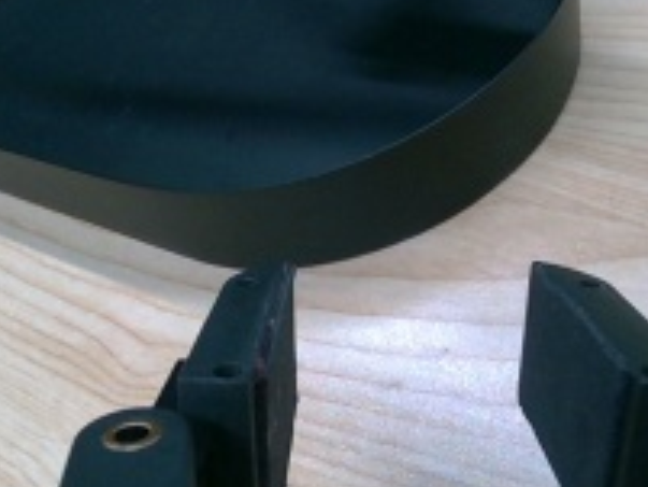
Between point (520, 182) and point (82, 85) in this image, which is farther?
point (82, 85)

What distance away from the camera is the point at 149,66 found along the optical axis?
0.866ft

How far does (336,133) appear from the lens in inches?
8.13

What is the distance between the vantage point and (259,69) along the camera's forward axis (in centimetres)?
23.9

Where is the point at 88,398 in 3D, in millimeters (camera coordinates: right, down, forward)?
(-58, 39, 175)

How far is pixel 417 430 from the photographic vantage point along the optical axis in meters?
0.14

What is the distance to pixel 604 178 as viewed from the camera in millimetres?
167

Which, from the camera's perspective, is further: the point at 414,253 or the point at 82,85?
the point at 82,85

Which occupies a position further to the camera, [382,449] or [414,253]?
[414,253]

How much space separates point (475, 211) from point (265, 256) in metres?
0.05

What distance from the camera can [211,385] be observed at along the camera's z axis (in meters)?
0.07

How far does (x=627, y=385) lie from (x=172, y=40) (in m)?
0.23

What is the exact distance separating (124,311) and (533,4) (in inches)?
5.90

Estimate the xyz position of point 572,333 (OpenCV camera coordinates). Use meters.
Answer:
(0.031, 0.011, 0.085)

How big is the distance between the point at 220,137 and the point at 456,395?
0.387 feet

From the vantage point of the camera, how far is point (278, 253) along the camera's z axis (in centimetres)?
17.6

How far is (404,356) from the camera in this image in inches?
6.05

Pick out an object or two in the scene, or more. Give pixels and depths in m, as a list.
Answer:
- tray [317,208]: 0.162 m
